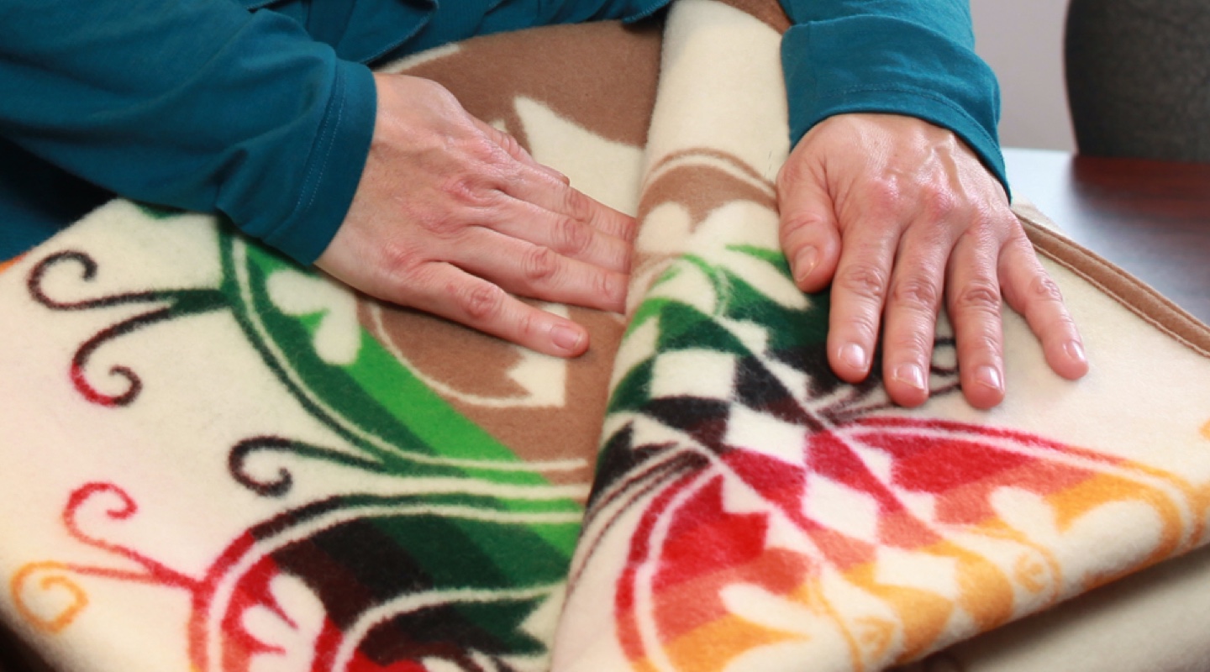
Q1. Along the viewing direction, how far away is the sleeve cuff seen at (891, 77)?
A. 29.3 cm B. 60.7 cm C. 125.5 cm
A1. B.

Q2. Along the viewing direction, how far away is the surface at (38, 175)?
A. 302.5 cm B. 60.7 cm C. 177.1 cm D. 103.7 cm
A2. B.

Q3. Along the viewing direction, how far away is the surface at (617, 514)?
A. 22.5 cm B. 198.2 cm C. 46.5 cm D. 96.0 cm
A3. C.

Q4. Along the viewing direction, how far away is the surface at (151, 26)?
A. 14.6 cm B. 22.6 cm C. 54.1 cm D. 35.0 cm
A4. C.

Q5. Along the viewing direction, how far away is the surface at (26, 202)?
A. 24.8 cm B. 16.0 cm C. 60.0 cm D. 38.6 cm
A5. C.

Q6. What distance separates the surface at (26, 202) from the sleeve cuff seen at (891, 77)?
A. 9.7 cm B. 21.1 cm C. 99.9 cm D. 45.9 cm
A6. D.

